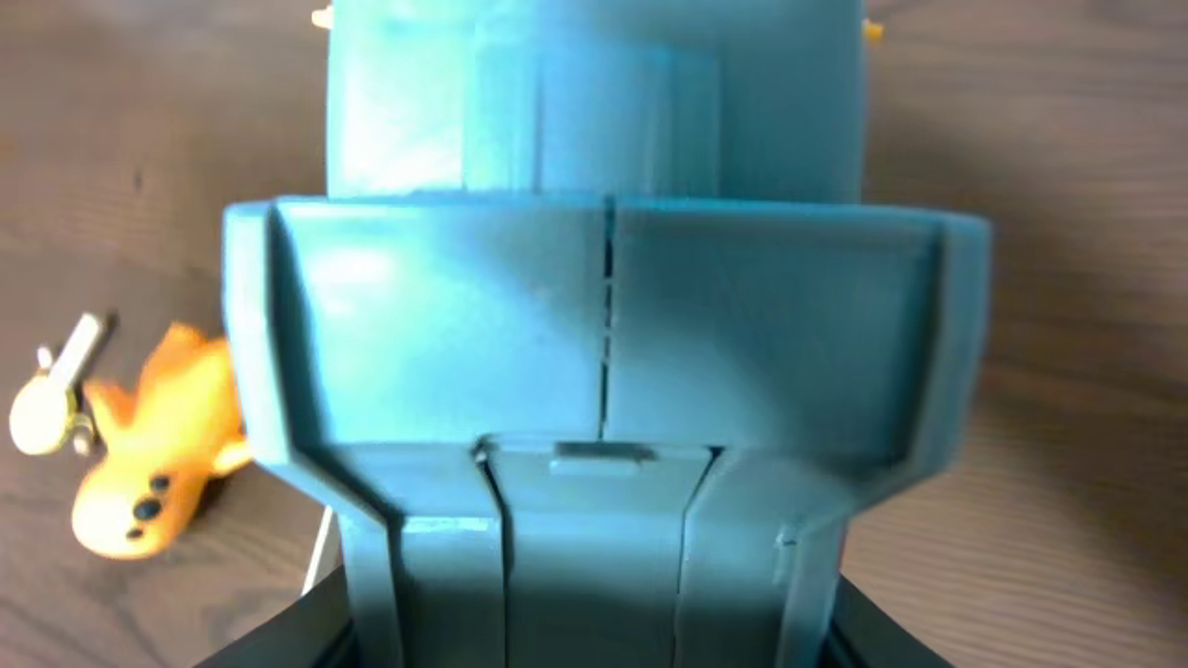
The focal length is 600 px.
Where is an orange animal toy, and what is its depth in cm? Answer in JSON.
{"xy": [167, 427], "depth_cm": 34.3}
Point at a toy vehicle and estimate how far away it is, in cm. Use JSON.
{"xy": [604, 353], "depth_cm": 5.1}
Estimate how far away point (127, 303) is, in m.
0.457
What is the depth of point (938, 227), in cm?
4.8
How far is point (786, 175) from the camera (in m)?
0.061
